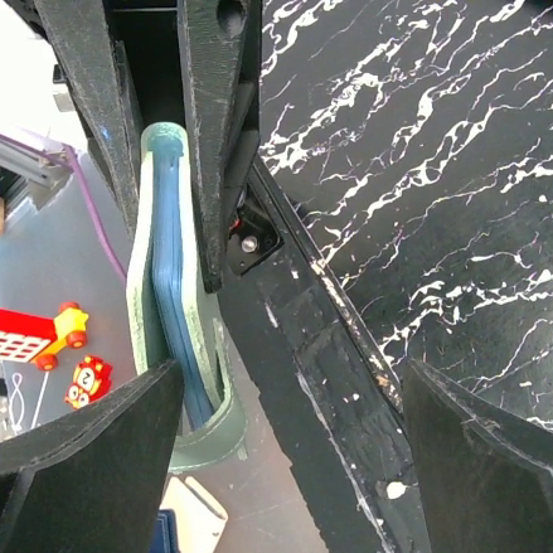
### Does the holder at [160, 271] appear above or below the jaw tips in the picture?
Above.

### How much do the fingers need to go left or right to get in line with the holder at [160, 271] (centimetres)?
3.2cm to the left.

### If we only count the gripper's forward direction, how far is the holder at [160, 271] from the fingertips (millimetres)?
5mm.

